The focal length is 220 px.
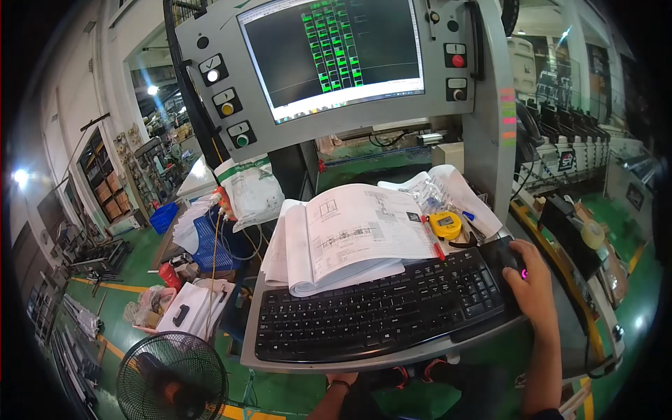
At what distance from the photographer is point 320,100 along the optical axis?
415 mm

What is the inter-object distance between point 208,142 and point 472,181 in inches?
36.10

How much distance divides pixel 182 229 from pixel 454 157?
1.623 m

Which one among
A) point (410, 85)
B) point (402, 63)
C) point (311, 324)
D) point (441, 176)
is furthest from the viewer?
point (441, 176)

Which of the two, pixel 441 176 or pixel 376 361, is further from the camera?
pixel 441 176

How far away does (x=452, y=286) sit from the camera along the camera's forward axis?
31.8 centimetres

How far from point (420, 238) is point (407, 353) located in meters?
0.221

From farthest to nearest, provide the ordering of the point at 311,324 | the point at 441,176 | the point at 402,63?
the point at 441,176 → the point at 402,63 → the point at 311,324

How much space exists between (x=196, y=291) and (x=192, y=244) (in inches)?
8.96

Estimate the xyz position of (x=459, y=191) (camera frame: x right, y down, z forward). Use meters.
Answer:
(0.301, -0.052, 0.489)

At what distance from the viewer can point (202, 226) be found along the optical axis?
824mm

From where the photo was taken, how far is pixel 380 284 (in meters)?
0.360

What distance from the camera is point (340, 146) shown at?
392.3 cm

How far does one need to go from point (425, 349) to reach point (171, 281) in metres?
1.171

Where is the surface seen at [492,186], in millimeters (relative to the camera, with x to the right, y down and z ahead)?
(378, -64, 441)

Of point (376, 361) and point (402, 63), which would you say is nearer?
point (376, 361)

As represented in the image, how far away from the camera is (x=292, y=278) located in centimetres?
34.6

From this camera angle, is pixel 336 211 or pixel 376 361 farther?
pixel 336 211

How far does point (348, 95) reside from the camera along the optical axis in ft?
1.350

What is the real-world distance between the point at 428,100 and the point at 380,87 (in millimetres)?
120

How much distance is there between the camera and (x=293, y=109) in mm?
423

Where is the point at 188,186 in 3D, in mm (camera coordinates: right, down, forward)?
(-1461, -245, 1664)

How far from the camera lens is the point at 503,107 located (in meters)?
0.332
